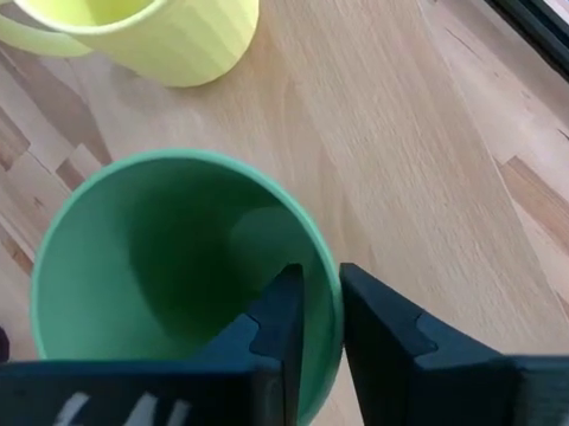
- Let me know the depth of the point at <275, 37>. (Unit: cm)
= 21.1
- What depth would a depth sensor at the camera report for the point at <365, 174>, in cm?
= 20.7
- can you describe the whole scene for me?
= the camera looks down at a wooden surface where a green cup sits with black gripper fingers on either side of its rim. a pale yellow cup with a handle is partly visible at the top left. there's also a dark strip cutting across the top right corner.
- I'm trying to tell which is farther from the camera, the point at <241, 146> or the cup near <186, 260>.
= point at <241, 146>
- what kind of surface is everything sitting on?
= a light wood surface
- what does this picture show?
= a black gripper has its fingers around the rim of a green cup, with a yellow cup nearby on a wooden surface.
- Identify the one closer to the camera: the point at <523, 58> or the point at <388, 352>.
= point at <388, 352>
